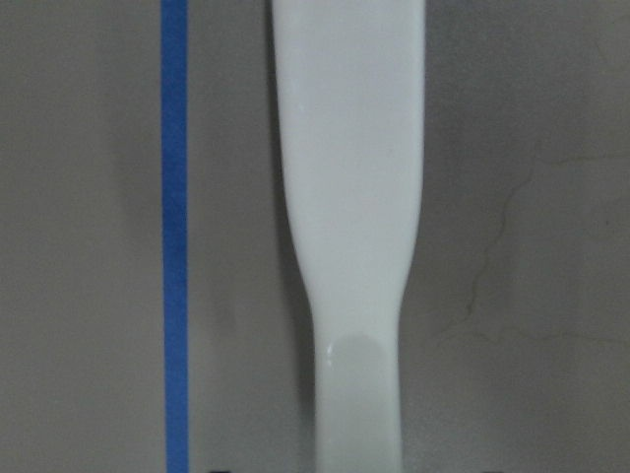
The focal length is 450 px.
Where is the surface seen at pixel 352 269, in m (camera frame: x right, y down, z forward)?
(0.012, 0.011, 0.152)

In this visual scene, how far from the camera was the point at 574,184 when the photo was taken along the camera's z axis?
6.70 inches

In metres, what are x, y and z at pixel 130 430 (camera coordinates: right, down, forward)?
(-0.080, 0.084, 0.195)

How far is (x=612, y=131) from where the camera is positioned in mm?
166

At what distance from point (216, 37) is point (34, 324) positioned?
0.138m

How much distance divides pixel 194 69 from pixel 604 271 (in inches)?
6.85

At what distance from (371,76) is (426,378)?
120mm

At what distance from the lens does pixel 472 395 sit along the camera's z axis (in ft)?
0.612

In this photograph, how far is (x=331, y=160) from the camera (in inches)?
5.84

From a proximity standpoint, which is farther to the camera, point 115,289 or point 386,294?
point 115,289

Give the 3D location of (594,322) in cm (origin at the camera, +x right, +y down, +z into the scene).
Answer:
(11.0, 3.5, 17.9)

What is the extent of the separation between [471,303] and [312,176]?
8.3cm

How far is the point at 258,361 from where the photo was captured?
18.8 cm

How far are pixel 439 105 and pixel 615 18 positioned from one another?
2.66 inches

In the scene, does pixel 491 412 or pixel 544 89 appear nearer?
pixel 544 89

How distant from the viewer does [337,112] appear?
5.79 inches

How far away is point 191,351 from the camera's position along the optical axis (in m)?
0.188

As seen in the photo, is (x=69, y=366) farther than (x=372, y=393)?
Yes

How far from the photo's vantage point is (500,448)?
0.624 ft

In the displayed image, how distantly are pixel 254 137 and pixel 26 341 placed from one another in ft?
0.424

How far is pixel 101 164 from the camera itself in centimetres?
17.6
